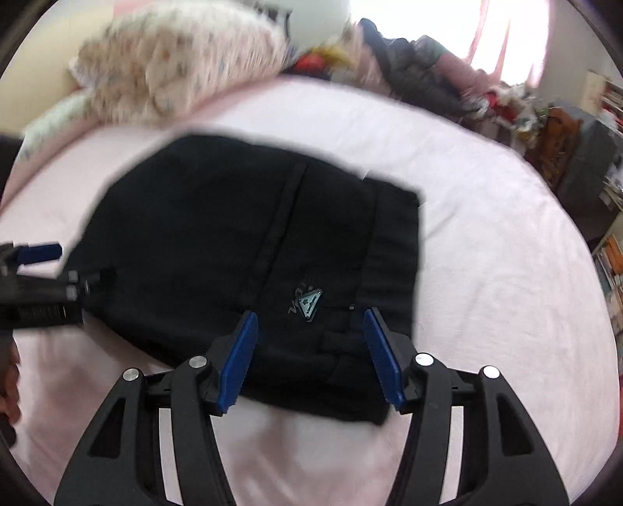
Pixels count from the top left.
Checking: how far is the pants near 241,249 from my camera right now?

17.4 cm

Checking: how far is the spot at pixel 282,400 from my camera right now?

14.1 cm

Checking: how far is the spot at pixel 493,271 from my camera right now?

25.3 cm

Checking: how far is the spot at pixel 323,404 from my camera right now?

14.0 cm

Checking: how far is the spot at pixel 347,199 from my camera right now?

19.2 cm

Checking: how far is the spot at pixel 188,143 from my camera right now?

23.3 cm

